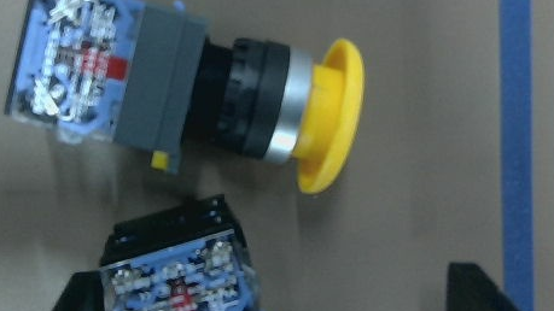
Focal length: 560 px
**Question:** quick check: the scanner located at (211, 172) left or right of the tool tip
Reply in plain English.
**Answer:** I'd need a view that shows the scanner, and this one doesn't.

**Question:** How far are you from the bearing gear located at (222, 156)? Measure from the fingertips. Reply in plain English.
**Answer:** I can't answer that: there isn't a bearing gear in the photo.

